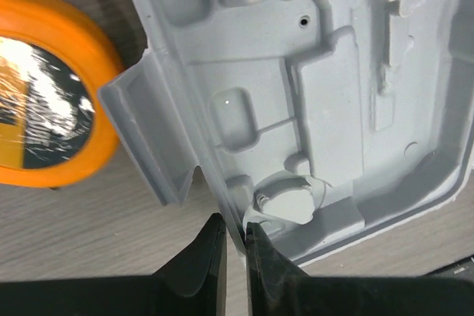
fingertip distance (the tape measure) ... 9.9 cm
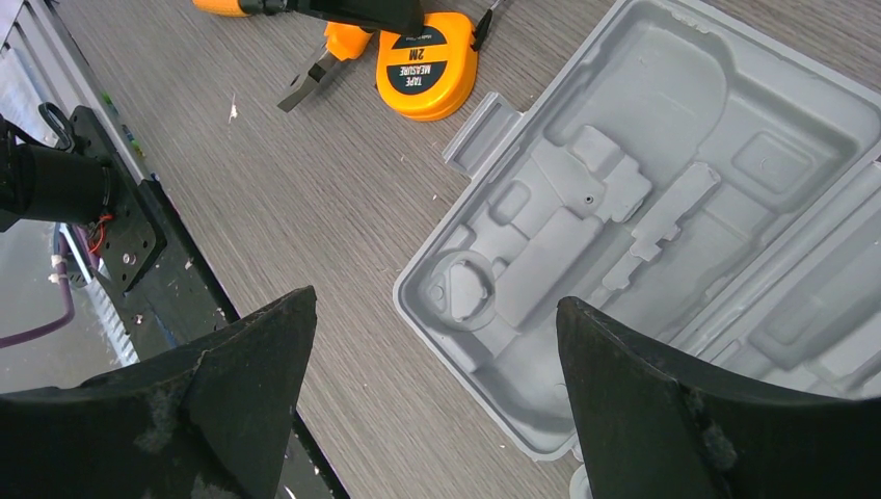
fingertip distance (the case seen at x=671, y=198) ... 12.0 cm
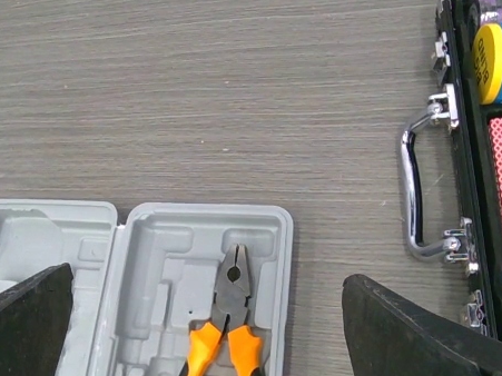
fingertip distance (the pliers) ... 17.2 cm
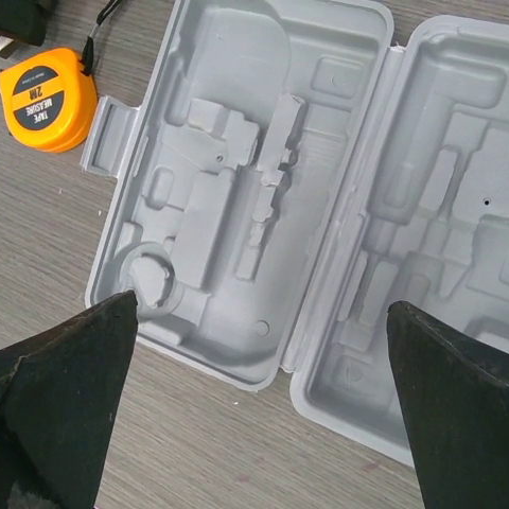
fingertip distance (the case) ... 10.2 cm
